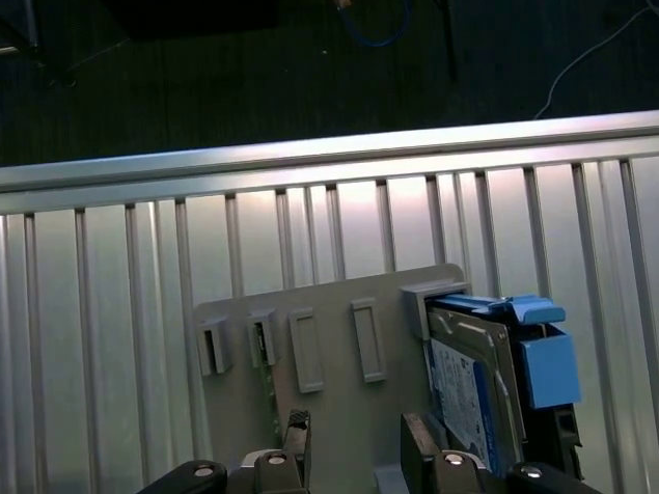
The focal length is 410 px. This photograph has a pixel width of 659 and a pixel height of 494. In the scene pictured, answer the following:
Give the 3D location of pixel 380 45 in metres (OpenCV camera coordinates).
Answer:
(0.146, -0.578, 1.175)

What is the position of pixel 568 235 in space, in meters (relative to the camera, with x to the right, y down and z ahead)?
(0.190, -0.009, 0.324)

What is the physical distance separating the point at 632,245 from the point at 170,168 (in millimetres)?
372

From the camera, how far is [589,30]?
3.914 ft

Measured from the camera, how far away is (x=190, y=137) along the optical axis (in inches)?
45.09

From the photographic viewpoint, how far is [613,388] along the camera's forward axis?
316 millimetres

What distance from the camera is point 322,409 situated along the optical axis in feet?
0.992

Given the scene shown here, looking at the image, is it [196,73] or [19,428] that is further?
[196,73]

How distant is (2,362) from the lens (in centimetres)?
30.6

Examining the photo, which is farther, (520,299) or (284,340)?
(284,340)

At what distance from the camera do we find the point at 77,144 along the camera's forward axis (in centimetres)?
114.4

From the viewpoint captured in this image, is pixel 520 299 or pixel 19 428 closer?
pixel 520 299

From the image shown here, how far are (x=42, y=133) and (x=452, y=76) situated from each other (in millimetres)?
1173

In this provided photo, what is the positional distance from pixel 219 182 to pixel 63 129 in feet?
3.588

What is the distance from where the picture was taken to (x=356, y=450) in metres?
0.302

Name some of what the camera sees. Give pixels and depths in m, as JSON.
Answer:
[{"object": "disk", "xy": [476, 382], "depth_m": 0.202}]

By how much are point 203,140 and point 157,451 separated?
0.978m

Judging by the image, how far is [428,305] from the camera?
10.88 inches
